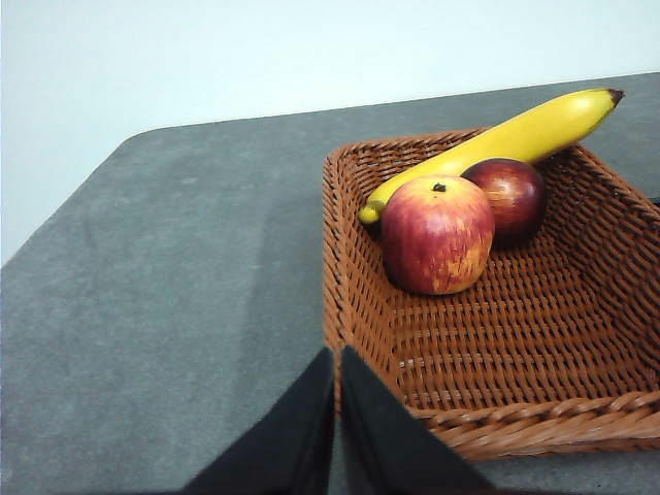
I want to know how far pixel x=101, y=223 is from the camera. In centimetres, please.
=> 46 centimetres
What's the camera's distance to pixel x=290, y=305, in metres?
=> 0.33 metres
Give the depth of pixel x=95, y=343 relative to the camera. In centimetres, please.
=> 31 centimetres
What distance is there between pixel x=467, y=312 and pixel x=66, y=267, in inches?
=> 13 inches
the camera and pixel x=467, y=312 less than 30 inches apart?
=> yes
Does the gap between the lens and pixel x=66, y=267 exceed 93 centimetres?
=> no
